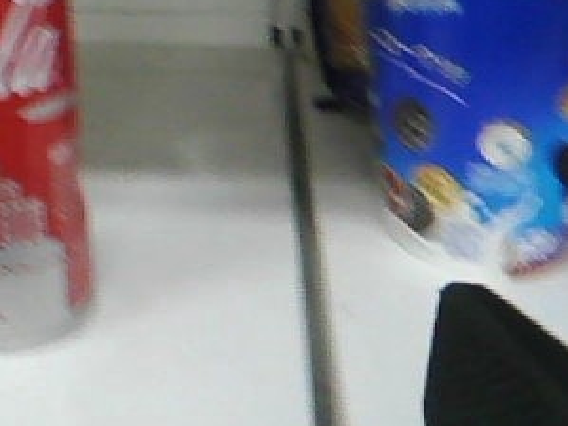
Operator: Judging by depth only, is point <356, 130> nearer to the viewer than point <532, 151>?
Robot: no
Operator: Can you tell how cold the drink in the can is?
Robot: No, I can't tell the drink's temperature from a photo.
Operator: Checking: how far is point <401, 44> from point <94, 240>? Tell me briefly.
Robot: Straight line: 13.4 cm.
Operator: How far from the camera would you say the blue snack tub at <491, 107> is? Tell me briefly.
Robot: Its depth is about 30.5 cm.
Operator: Distance from the blue snack tub at <491, 107> to point <483, 116>? Tell me briefly.
Robot: Close to 0.4 cm.
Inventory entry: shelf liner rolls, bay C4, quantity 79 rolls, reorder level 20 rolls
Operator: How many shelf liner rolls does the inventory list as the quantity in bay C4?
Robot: The inventory lists 79 rolls in bay C4.
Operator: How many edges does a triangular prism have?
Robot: Nine edges
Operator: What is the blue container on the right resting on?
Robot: The blue container is resting on a white surface.
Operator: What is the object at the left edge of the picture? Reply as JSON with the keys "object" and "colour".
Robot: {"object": "drink can", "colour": "red"}
